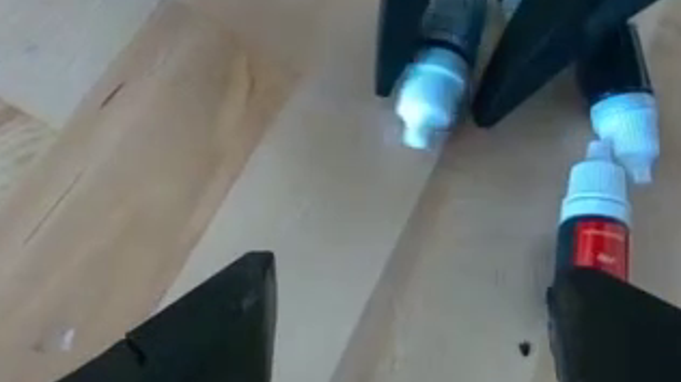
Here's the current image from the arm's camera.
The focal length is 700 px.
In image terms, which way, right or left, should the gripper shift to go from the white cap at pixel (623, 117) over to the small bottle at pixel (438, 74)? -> Left
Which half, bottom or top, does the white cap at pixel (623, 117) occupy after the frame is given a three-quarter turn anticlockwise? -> Bottom
